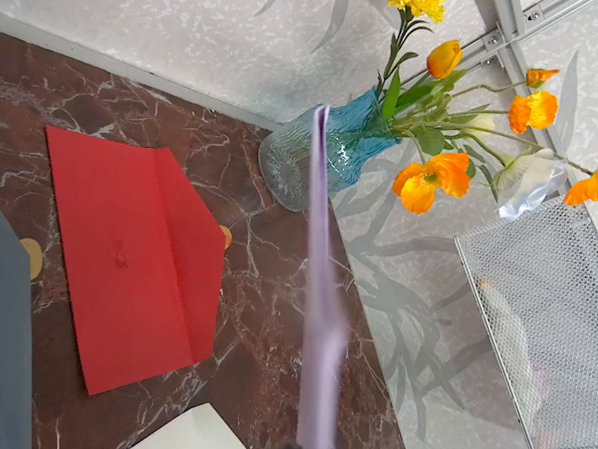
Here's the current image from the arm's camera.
the red envelope located at (135,260) distance from viewpoint:
15.5 inches
the point at (508,19) z distance from camera:
24.3 inches
farthest of the point at (305,101) and the point at (132,100):
the point at (305,101)
lens-to-point at (245,401) distance:
17.5 inches
camera range to the point at (595,121):
25.1 inches
